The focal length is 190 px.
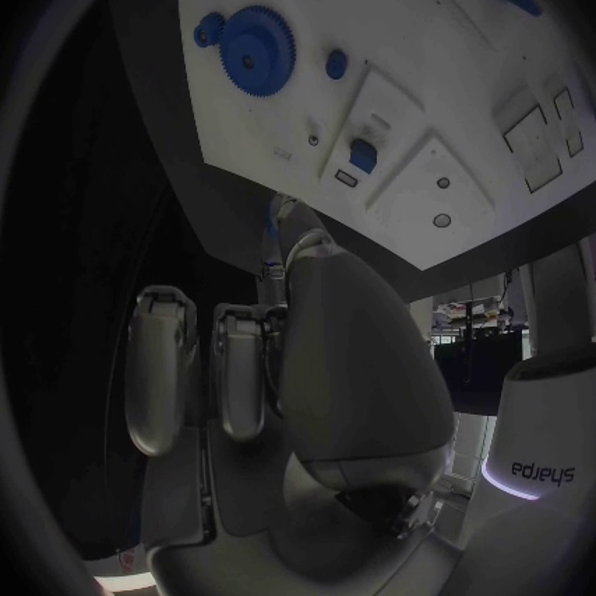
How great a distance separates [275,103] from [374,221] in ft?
0.563

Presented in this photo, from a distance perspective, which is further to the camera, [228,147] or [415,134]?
[228,147]

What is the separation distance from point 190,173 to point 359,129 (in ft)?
0.916

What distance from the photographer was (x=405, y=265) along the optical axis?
12.21 inches

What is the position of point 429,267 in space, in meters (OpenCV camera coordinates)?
(0.231, -0.041, 0.281)

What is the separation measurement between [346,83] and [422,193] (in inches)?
4.74

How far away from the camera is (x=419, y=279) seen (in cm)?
33.4

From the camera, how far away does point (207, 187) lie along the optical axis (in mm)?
291

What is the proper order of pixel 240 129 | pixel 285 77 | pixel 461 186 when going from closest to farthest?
pixel 285 77 → pixel 461 186 → pixel 240 129

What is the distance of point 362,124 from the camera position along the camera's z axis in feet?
0.421

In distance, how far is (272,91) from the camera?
0.115 meters

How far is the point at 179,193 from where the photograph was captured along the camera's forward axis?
319mm

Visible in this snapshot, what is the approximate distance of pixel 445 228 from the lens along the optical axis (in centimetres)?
18.8

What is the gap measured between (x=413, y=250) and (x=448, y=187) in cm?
12.2

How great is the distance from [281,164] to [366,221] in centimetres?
13.0

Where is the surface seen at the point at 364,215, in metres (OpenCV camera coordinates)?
(0.090, -0.088, 0.234)

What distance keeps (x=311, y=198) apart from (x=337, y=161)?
0.074m

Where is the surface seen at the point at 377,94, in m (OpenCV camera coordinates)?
(0.061, -0.125, 0.102)

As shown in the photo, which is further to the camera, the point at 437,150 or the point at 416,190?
the point at 416,190

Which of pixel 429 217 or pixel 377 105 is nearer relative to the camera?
pixel 377 105

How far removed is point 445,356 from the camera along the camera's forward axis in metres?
1.045

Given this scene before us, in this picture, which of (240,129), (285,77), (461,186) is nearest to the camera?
(285,77)

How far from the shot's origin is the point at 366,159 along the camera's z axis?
140 millimetres
